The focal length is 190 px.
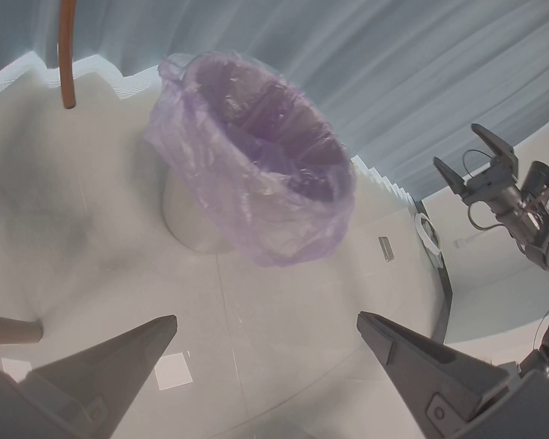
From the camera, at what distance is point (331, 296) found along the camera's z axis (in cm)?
47.3

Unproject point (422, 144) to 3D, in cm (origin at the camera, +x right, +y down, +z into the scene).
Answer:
(86.1, -43.1, 92.8)

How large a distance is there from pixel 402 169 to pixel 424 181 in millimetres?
469

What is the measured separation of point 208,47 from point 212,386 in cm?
67.2

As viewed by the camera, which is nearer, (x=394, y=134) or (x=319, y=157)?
(x=319, y=157)

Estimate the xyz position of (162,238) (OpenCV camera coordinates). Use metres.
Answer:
(-0.184, 0.030, 0.290)

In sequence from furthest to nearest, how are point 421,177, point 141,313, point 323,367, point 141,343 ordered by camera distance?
point 421,177, point 323,367, point 141,313, point 141,343

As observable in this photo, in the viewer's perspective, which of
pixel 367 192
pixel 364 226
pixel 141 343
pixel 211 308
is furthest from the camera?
pixel 367 192

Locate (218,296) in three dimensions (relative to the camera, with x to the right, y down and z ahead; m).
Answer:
(-0.094, 0.131, 0.306)

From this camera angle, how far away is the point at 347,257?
595 mm

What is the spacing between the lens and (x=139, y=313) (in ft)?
0.723

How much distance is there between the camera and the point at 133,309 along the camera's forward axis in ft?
0.715

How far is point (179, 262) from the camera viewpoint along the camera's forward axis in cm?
29.1

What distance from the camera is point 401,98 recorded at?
0.625m

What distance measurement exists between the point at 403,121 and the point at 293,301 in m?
0.903

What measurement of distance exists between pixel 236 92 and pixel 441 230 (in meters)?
2.390

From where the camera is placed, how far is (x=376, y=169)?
3.725 feet

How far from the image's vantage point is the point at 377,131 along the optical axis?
31.63 inches

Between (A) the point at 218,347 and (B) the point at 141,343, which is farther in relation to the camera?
(A) the point at 218,347

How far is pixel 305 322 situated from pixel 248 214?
342 millimetres

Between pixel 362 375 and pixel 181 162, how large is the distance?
62.8cm

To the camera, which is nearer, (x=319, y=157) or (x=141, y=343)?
(x=141, y=343)

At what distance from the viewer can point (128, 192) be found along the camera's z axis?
0.921 feet
